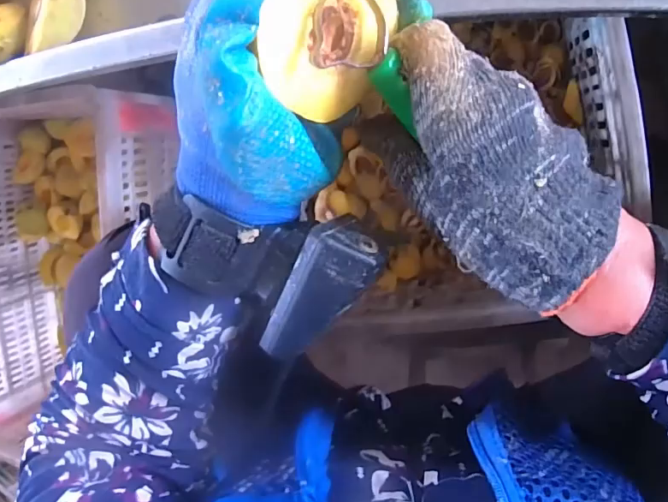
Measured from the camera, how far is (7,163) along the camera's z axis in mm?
735

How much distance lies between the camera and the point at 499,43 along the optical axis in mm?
548

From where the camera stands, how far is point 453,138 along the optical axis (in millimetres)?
189

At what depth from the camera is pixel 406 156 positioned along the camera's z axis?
223 mm

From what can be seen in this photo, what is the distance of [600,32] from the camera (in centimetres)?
39.5

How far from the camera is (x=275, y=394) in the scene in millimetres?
268

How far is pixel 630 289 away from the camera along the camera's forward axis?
188mm

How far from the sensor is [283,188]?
0.698 ft
